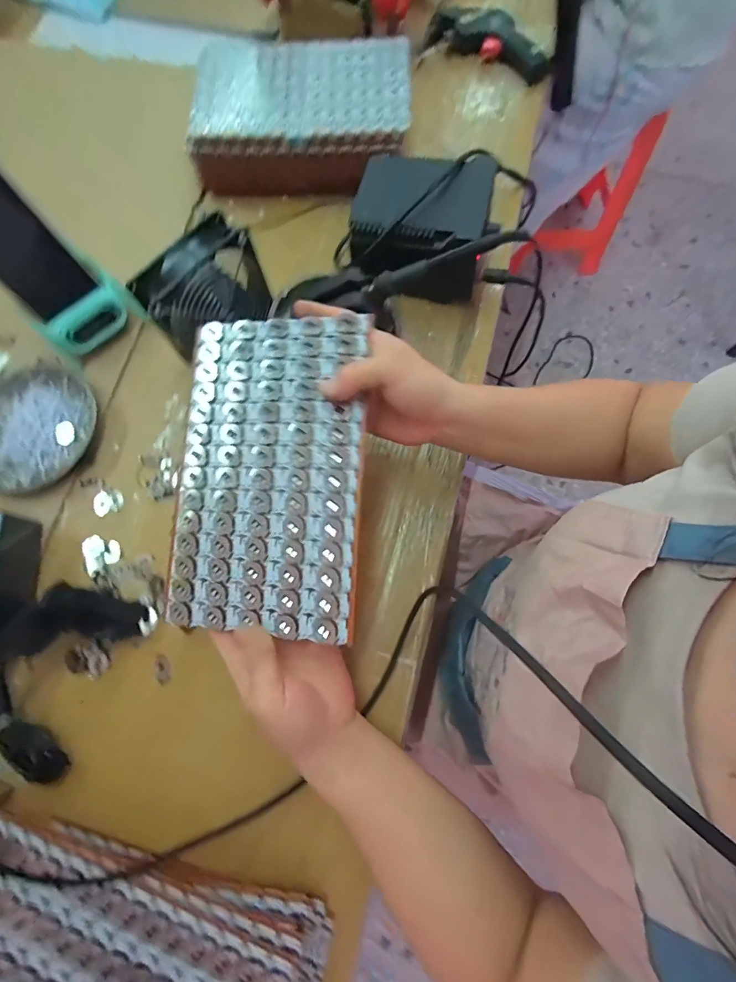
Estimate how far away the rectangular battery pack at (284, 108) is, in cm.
50.6
